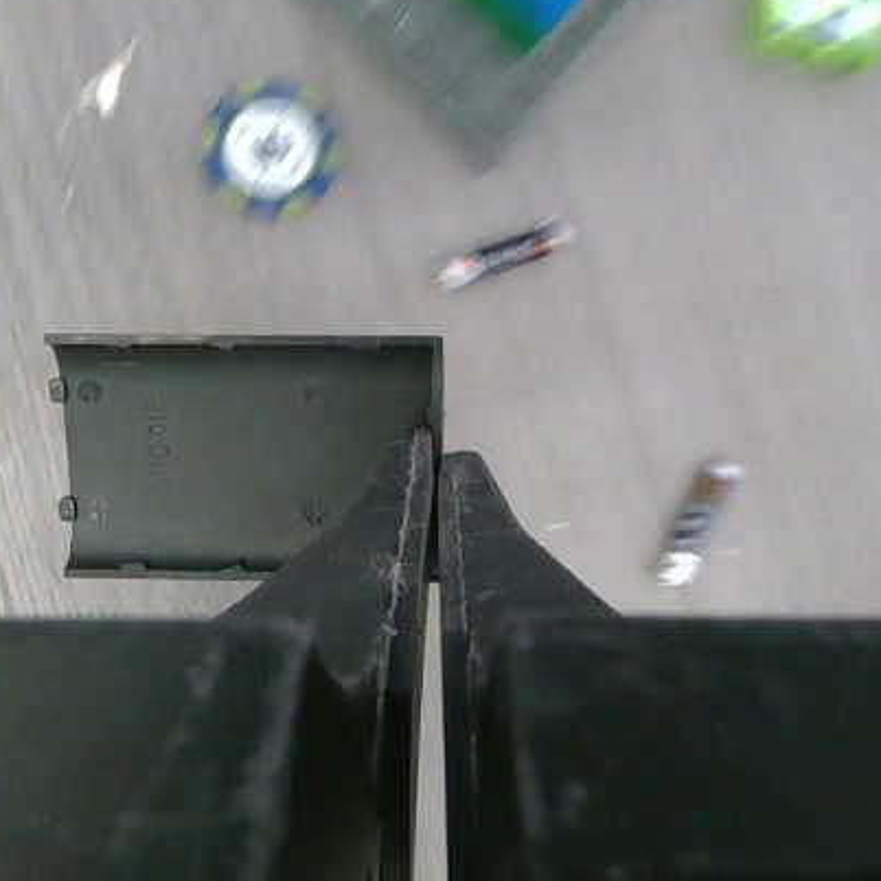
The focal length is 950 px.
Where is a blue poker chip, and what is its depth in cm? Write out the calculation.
Position in the image: (270, 134)
Opposite edges: (271, 79), (271, 218)
Size in pixels = 218 − 79 = 139 px
True size ≈ 4.2 cm
Depth = focal length × true size / size in pixels = 950 × 4.2 / 139 = 28.7 cm
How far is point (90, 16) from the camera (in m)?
0.271
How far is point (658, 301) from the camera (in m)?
0.317
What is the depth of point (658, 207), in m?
0.321
